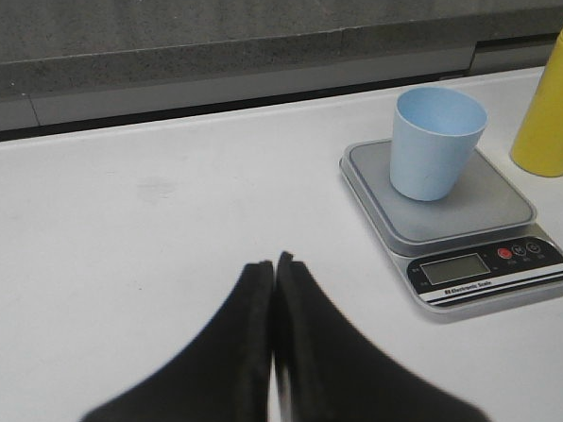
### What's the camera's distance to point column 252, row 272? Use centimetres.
11.8cm

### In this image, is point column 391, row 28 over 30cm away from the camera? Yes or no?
Yes

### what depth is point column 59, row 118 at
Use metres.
0.550m

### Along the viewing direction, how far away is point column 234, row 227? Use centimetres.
44.9cm

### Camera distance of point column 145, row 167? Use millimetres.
513mm

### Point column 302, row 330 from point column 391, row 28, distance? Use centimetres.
57.2cm

